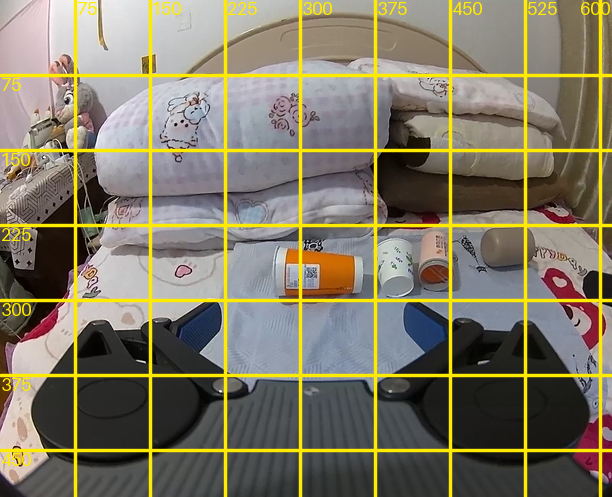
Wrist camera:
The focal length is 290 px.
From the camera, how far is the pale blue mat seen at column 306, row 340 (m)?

0.385 meters

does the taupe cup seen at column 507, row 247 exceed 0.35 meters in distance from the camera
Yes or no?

yes

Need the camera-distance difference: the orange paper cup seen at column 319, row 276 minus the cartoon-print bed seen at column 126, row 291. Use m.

-0.066 meters

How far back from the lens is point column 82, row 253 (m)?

0.990 meters

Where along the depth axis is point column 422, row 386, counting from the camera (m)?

0.059 meters

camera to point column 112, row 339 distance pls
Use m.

0.072 meters

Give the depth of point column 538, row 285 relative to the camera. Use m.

0.419 meters

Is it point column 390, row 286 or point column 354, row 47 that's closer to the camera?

point column 390, row 286

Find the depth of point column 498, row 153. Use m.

0.581 meters

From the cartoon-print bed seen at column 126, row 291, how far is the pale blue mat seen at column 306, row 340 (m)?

0.384 meters

